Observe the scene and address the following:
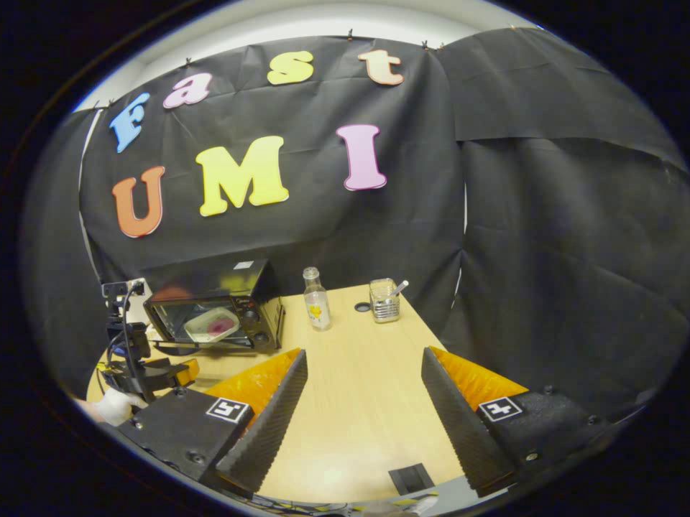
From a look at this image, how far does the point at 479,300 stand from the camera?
33.50 inches

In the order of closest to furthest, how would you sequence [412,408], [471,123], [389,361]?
[412,408] < [389,361] < [471,123]

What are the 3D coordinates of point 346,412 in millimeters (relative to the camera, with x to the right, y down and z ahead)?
(-2, 316, 330)

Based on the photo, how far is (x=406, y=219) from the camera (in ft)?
2.808

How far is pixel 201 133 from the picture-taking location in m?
0.649

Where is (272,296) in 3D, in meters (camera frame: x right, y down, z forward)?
(-0.201, 0.116, 0.601)

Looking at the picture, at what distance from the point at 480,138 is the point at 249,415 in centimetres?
101.1

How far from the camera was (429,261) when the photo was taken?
92.4 centimetres

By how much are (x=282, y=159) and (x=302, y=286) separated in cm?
54.6

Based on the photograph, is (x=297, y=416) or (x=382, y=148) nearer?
(x=297, y=416)

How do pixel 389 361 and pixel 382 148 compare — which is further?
pixel 382 148

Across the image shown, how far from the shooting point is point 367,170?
0.775 meters

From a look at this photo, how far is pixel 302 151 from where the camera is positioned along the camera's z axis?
74.6 cm

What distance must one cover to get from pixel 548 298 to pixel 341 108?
1066 mm

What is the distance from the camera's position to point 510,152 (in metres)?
0.554

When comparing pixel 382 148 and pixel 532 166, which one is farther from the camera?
pixel 382 148

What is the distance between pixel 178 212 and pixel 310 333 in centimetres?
69.6

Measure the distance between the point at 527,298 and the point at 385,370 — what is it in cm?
58.7

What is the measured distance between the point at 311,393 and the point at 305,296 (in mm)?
279

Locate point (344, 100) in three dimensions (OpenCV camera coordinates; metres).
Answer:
(-0.014, -0.699, 0.698)

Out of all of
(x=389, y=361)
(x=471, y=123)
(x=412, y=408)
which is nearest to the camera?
(x=412, y=408)

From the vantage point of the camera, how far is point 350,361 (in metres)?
0.472

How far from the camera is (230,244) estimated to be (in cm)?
79.2
